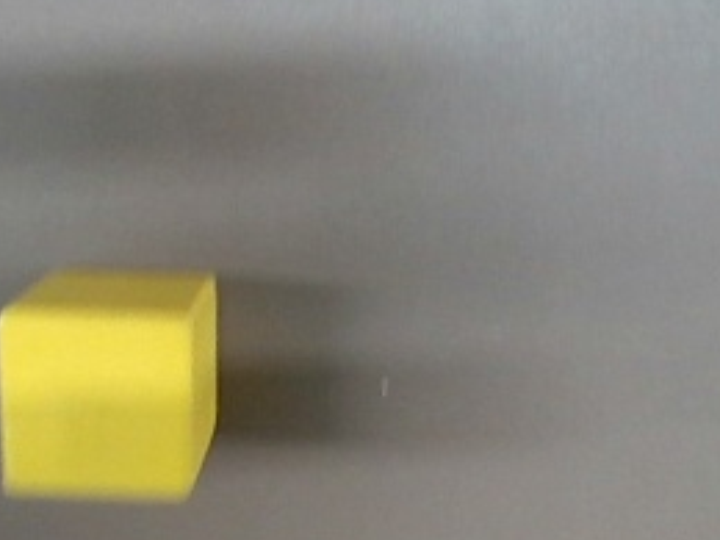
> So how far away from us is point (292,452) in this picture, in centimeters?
33.6cm
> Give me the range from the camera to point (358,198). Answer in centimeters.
31.8cm
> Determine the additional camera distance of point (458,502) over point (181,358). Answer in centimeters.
5.6cm
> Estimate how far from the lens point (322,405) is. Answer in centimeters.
33.2cm
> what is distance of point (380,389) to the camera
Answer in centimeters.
33.1cm
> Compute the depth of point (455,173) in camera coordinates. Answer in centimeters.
31.6cm
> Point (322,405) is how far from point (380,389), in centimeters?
1.9cm
